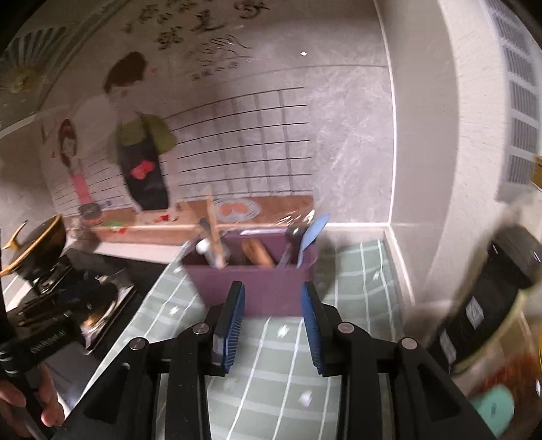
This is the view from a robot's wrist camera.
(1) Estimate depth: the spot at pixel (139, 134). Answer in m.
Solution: 0.398 m.
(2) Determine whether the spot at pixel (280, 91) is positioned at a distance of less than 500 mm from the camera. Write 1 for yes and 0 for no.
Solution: 1
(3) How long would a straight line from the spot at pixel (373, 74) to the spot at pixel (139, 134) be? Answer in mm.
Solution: 478 mm.
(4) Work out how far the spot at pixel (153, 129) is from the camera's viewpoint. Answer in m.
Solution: 0.385 m.
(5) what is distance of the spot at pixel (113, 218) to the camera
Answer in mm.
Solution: 571 mm.
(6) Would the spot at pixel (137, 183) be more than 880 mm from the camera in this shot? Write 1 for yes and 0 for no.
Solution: 0
